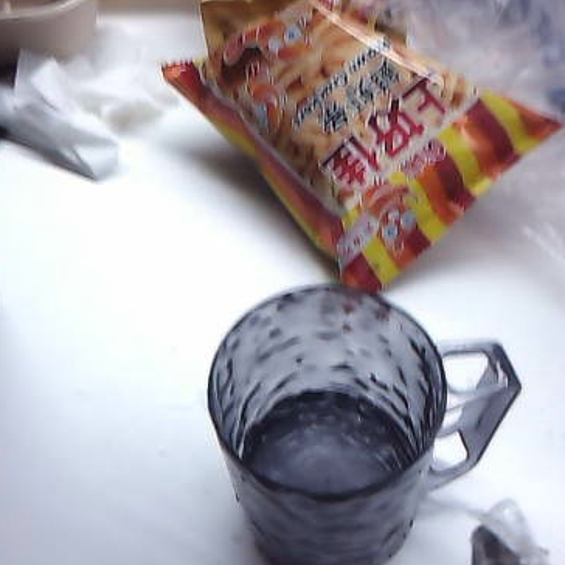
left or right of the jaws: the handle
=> Right for the handle.
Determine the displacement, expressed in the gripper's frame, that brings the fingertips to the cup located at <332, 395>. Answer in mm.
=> Move 35 mm to the right, 124 mm down and 162 mm forward.
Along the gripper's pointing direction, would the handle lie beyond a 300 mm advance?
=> no
